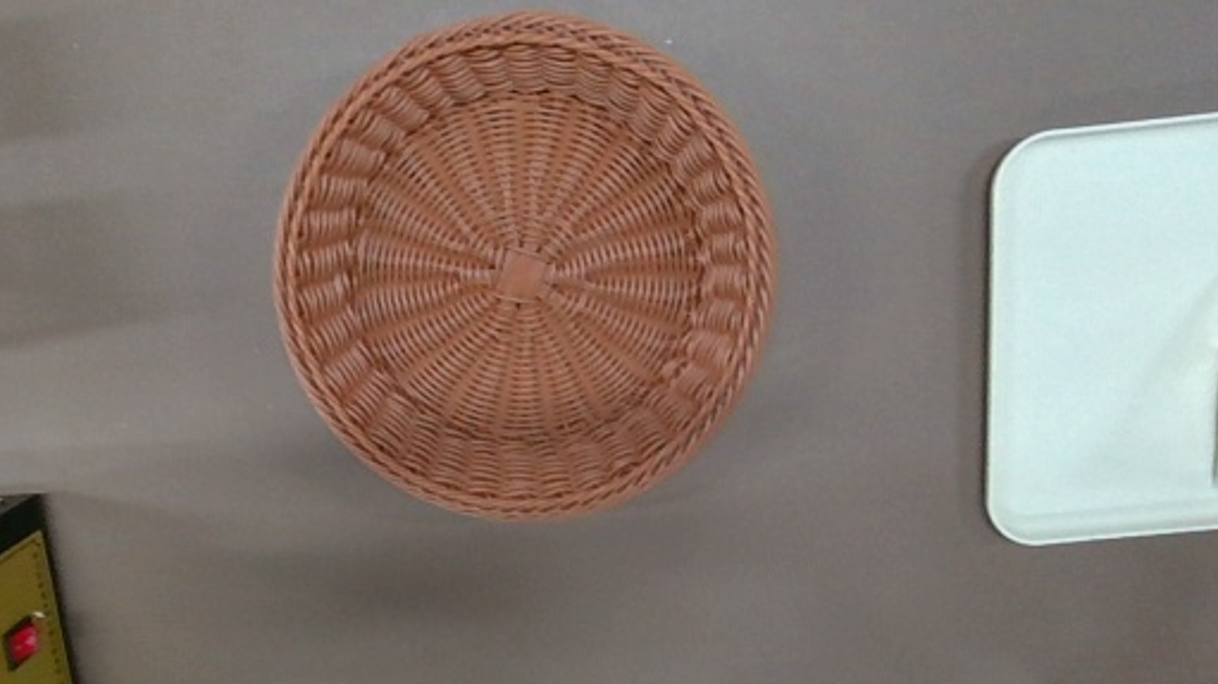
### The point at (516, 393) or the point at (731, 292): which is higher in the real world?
point at (731, 292)

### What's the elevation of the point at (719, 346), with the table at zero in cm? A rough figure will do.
4

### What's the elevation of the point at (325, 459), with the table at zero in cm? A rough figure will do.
0

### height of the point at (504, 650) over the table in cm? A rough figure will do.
0

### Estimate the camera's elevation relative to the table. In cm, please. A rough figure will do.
60

